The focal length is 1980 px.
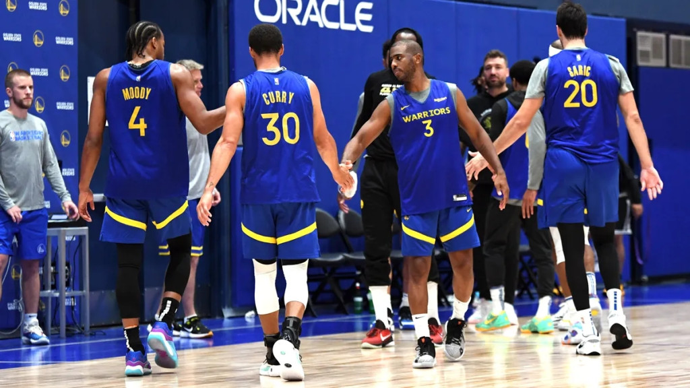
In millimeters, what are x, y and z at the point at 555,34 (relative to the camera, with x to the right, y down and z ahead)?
(2578, -1959, 24250)

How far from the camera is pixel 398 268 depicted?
70.0 ft

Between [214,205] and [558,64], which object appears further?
[214,205]

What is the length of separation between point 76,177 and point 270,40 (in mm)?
6796

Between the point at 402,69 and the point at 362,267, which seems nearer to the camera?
the point at 402,69

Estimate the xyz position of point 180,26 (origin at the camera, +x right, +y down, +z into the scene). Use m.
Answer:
(-1.62, -1.65, 19.51)

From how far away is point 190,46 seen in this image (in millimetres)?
19628

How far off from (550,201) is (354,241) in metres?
8.89

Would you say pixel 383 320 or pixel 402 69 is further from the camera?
pixel 383 320

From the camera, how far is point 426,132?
11.8 metres

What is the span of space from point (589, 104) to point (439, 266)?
970cm

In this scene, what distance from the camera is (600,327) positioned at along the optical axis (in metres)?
15.7

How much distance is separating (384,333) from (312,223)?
9.97 feet

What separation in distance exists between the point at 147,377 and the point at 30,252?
4.81 metres

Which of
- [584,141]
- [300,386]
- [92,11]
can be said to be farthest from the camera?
[92,11]

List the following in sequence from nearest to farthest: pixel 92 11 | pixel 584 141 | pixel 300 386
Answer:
pixel 300 386, pixel 584 141, pixel 92 11

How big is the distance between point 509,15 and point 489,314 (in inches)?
324

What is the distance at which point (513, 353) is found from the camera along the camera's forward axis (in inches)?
507

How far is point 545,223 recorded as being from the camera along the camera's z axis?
12.6m

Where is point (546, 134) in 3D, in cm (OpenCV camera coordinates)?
(134, -40, 1316)

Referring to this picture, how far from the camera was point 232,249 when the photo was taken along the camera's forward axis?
19.5m

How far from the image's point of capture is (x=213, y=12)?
19.6 metres

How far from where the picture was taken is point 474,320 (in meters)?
17.5
